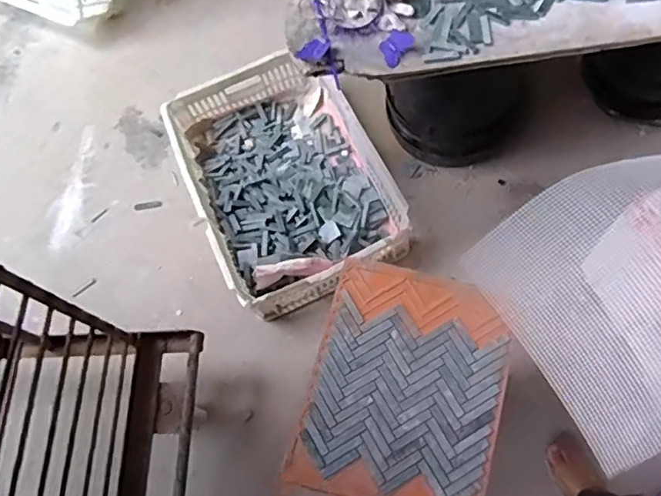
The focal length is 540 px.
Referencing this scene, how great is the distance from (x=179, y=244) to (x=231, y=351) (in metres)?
0.32

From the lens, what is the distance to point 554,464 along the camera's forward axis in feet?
3.42

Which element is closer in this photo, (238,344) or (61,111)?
(238,344)

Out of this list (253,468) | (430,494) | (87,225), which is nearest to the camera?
(430,494)

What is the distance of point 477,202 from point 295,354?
23.02 inches

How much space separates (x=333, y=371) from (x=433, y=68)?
52.9 cm

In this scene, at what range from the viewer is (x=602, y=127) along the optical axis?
4.297 feet

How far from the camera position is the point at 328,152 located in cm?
140.6

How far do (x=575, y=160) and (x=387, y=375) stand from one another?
800 mm

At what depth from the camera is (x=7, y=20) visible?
1575 millimetres

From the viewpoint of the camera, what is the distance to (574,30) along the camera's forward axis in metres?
0.91

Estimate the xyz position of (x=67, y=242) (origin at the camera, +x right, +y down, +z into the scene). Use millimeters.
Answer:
(-597, -6, 1348)

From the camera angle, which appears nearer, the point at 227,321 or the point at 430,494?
the point at 430,494

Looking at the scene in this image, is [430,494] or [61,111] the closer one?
[430,494]

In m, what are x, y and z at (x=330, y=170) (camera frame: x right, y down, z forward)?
(0.008, -0.188, 1.365)

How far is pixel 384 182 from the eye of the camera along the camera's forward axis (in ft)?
3.99

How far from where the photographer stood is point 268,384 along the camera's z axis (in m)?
1.24

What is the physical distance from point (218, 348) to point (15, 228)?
0.55m

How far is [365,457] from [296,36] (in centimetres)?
70.5

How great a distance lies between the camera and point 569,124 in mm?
1271

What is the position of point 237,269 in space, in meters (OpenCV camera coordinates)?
(-0.201, 0.053, 1.251)

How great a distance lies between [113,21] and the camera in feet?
5.25

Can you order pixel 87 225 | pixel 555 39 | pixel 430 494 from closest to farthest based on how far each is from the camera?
1. pixel 430 494
2. pixel 555 39
3. pixel 87 225
